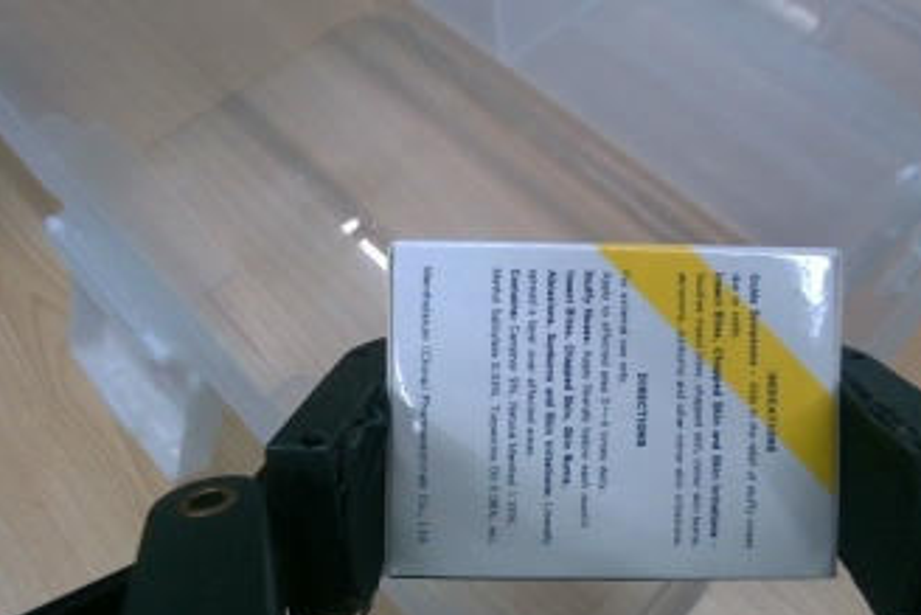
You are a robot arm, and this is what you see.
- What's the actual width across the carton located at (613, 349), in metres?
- Around 0.060 m, I'd say.
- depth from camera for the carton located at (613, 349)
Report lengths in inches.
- Its depth is about 3.2 in.
